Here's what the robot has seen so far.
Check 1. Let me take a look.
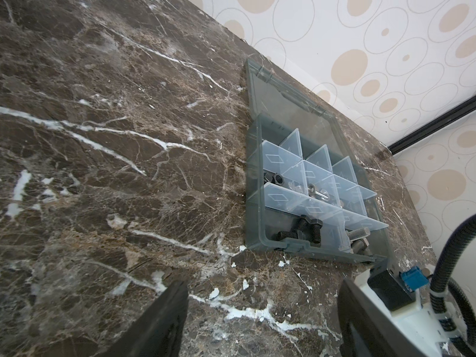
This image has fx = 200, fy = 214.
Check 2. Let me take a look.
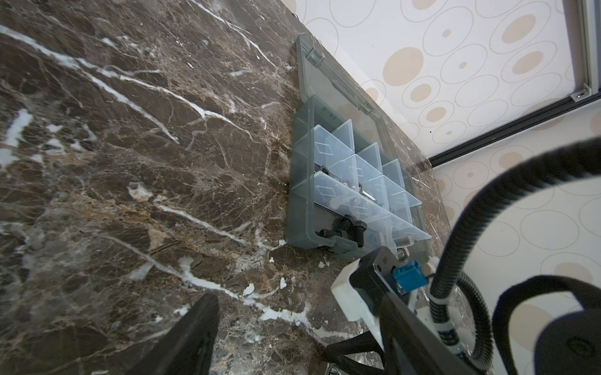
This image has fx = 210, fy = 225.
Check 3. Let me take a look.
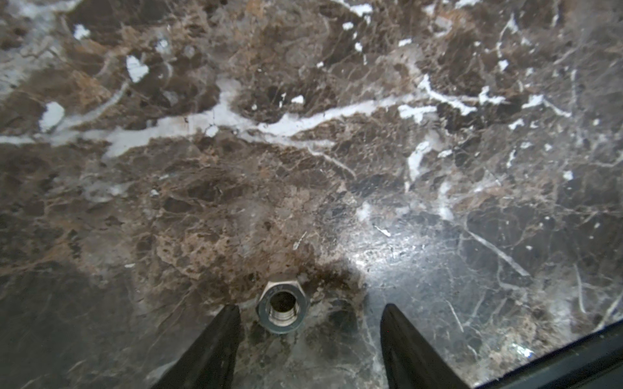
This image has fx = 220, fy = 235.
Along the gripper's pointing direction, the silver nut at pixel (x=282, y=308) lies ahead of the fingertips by 0.9 cm.
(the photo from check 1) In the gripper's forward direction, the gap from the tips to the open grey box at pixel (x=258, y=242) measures 11.2 cm.
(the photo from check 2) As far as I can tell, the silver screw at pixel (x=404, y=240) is 34.3 cm from the camera.
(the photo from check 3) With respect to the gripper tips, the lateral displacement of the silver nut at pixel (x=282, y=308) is 1.1 cm to the left.
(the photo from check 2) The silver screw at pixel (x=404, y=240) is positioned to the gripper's right.
